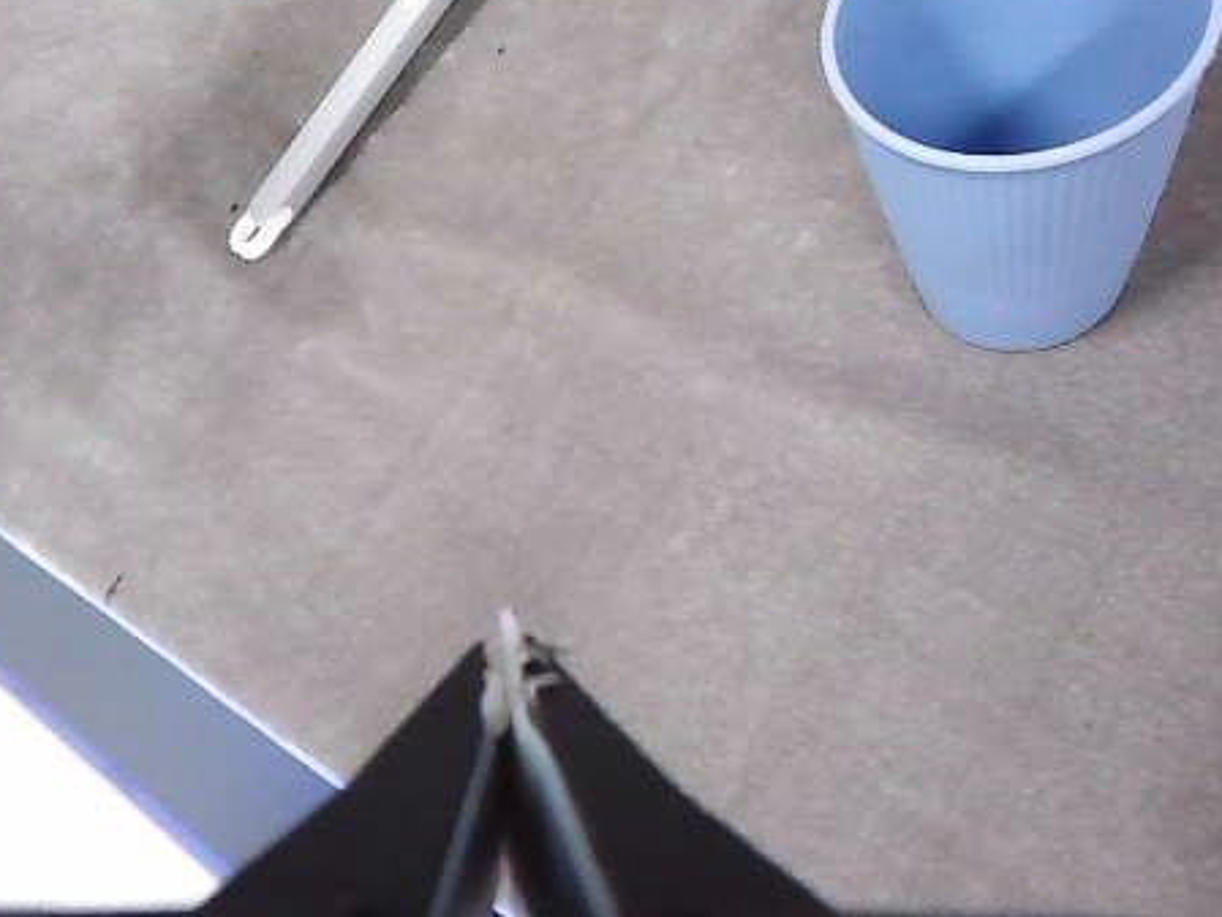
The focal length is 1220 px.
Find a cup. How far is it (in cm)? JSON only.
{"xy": [1021, 34], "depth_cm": 32.0}
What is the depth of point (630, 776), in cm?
9.9
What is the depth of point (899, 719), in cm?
31.9
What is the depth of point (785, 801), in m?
0.320
